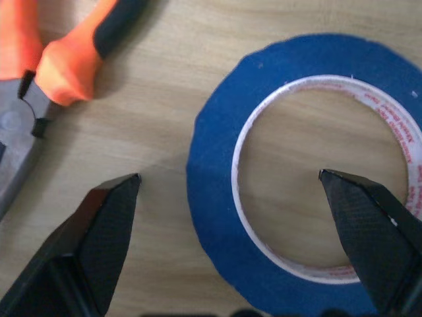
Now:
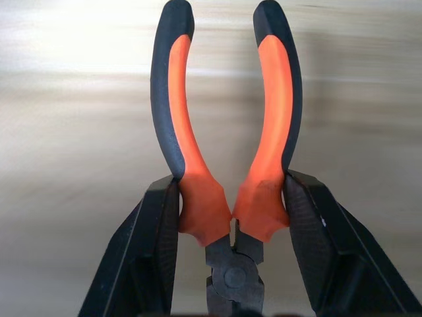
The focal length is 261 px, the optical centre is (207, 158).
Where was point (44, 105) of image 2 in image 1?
out of view
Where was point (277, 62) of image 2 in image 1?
out of view
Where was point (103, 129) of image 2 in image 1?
out of view
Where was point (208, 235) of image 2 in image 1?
moved
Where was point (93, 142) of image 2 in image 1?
out of view
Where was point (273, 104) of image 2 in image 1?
out of view
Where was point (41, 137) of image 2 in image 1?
out of view
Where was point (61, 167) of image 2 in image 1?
out of view
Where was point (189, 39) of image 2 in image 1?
out of view
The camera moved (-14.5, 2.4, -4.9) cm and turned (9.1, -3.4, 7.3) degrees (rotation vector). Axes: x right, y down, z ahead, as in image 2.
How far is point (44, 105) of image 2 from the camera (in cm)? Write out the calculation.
In image 1: out of view, so can't triangulate
Estimated depth ~ 16.2 cm
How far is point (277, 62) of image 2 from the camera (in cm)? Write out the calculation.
In image 1: out of view, so can't triangulate
Estimated depth ~ 8.7 cm
